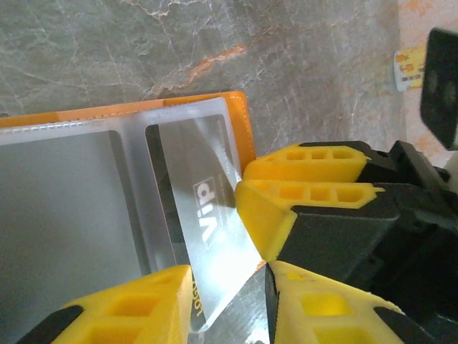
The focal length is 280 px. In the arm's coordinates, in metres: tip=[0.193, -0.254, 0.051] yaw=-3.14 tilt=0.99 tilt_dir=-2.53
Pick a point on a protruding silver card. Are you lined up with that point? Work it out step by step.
Protruding silver card: at (204, 208)
Where the gripper would land if lowered vertically: (171, 262)
Gap right in the picture ≈ 0.018 m
Gap up in the picture ≈ 0.021 m
Picture right, in the arm's axes = (cos(yaw), sin(yaw)) = (cos(-3.14), sin(-3.14)) = (-1.000, -0.002)
Picture up, in the arm's axes = (-sin(yaw), cos(yaw)) = (0.002, -1.000)
Move = gap right × picture right + gap up × picture up = 0.018 × (-1.000, -0.002) + 0.021 × (0.002, -1.000) = (-0.018, -0.021) m
New position = tip + move = (0.193, -0.254) + (-0.018, -0.021) = (0.175, -0.275) m
Length of the move = √((-0.018)² + (-0.021)²) = 0.028 m
Lined up (within 0.02 m)? 0.028 ≥ 0.02, so no
